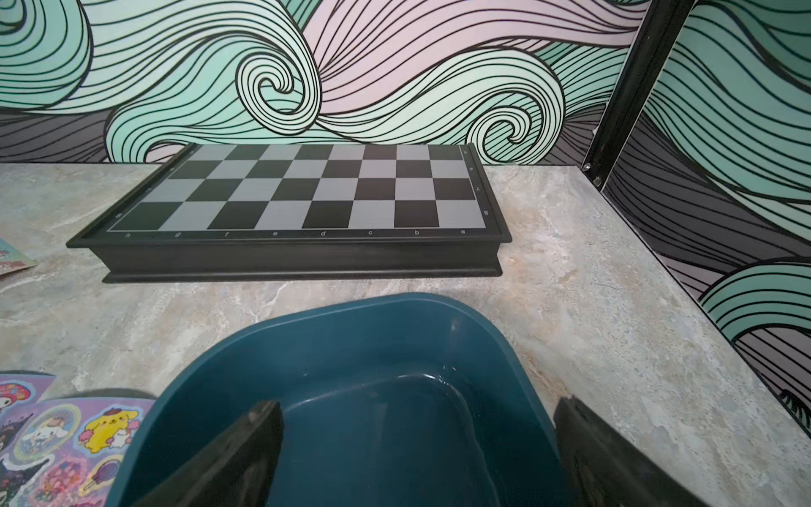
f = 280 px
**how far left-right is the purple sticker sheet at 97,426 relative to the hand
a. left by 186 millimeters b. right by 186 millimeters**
a.

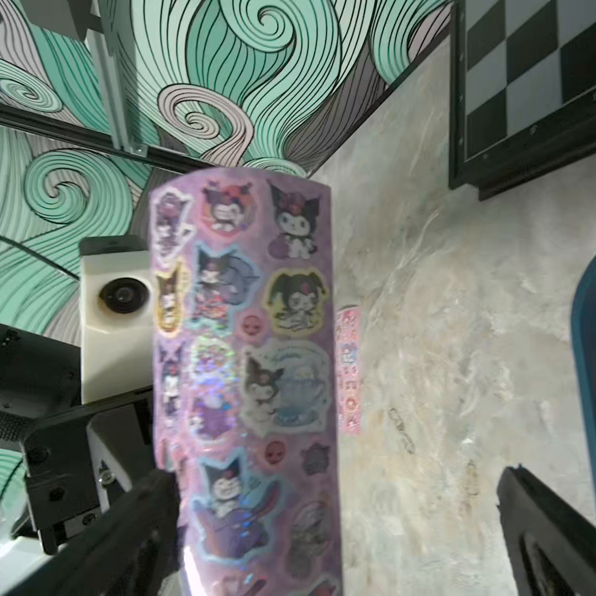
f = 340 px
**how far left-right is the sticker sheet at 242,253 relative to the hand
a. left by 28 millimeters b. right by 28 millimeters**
a.

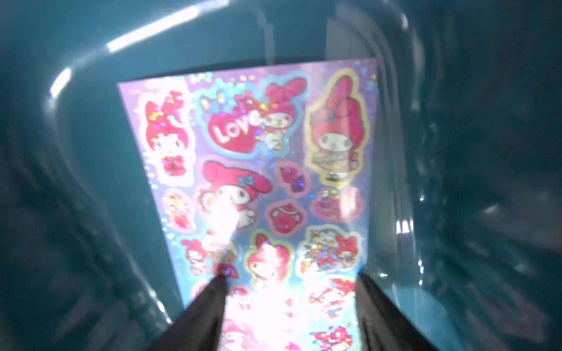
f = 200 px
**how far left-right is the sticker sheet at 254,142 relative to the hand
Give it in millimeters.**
left by 12 millimeters

